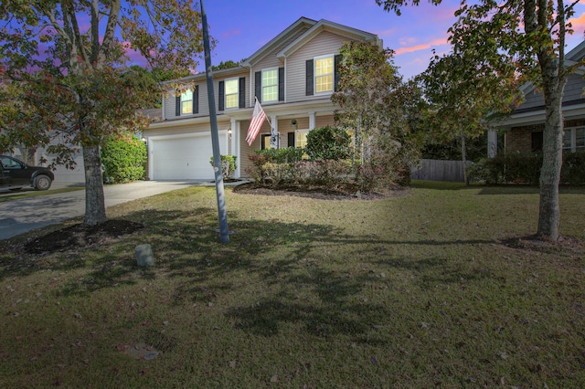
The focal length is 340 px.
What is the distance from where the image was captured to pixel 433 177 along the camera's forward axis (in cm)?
1994

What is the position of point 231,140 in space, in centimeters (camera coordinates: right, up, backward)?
(-322, 289, -1822)

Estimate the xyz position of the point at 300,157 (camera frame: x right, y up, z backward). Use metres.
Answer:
(0.29, 1.37, -12.72)

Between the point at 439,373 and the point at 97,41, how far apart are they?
795cm

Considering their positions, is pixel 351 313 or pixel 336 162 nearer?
pixel 351 313

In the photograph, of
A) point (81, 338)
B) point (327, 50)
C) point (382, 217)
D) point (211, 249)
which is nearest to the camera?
point (81, 338)

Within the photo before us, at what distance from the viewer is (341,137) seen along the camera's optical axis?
466 inches

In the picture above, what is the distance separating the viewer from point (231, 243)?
235 inches

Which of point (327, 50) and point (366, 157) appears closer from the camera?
point (366, 157)

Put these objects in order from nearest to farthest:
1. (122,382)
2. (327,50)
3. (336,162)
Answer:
1. (122,382)
2. (336,162)
3. (327,50)

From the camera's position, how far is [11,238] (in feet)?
22.6

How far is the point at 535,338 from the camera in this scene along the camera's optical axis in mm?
2908

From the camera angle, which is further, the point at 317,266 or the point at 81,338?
the point at 317,266

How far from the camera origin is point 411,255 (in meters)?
4.99

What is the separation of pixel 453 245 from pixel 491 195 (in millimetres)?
5642

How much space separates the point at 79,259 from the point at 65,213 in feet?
15.6

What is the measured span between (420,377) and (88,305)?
3.54 meters

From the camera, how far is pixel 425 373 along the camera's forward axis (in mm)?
2555

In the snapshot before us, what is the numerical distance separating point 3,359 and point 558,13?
7698mm

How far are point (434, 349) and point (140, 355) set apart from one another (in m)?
2.47

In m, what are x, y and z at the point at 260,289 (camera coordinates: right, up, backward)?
(-0.38, -1.13, -4.11)

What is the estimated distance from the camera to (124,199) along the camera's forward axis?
11109mm

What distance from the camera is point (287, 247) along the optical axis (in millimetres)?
5598
